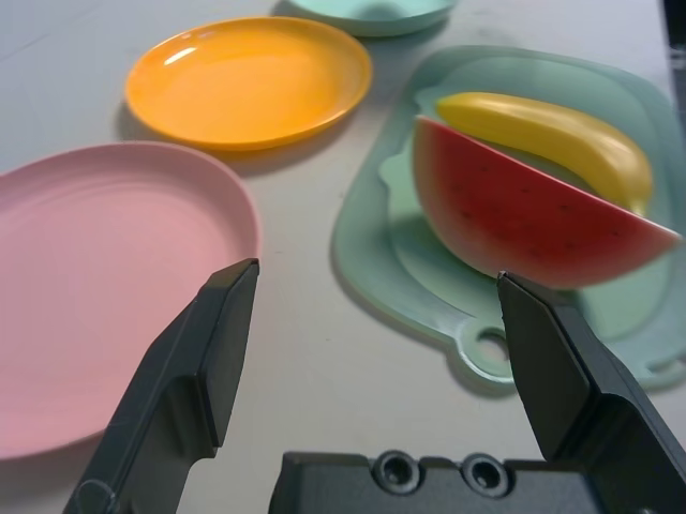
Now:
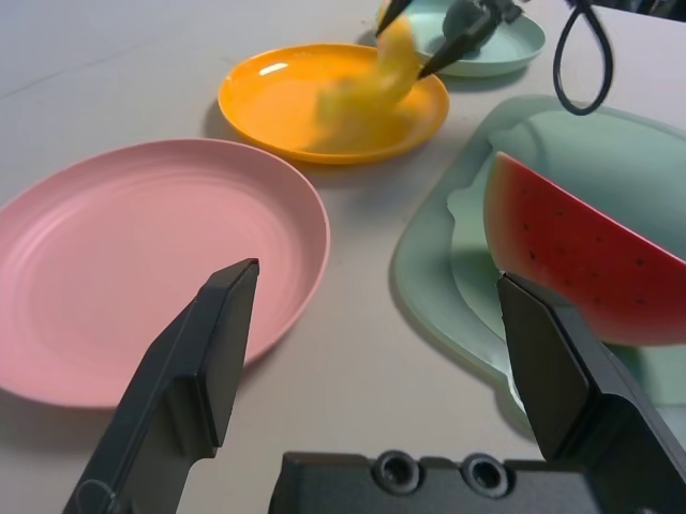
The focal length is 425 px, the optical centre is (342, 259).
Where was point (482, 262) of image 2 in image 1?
[419, 227]
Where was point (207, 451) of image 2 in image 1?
on the gripper
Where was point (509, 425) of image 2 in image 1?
[464, 387]
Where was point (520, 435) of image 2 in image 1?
[475, 394]
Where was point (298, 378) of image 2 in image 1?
[249, 379]
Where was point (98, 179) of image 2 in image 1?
[2, 204]
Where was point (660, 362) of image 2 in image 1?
[598, 299]
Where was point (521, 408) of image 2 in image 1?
[473, 368]
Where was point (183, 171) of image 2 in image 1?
[99, 181]
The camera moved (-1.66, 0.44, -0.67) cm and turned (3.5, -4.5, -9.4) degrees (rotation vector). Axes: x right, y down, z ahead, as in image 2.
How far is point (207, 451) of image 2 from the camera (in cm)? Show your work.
In image 1: it moves with the camera, so can't triangulate
Depth ≈ 9.1 cm
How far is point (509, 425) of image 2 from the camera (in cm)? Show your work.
In image 1: (464, 387)
Lens distortion: small
Corrected for the turn = (464, 387) rotated by (-3.5, 4.5, 9.4) degrees = (478, 441)
Parallax in x = 478 - 509 = -31 px
Pixels from centre = 478 - 342 = 136 px
Depth = (focal length · move right - pixels from centre · move ahead) / parallax = (425 · (-1.66) - 136 · (-0.67)) / (-31) = (-705.5 - (-91.12)) / (-31) = -614.38 / (-31) = 19.8 cm
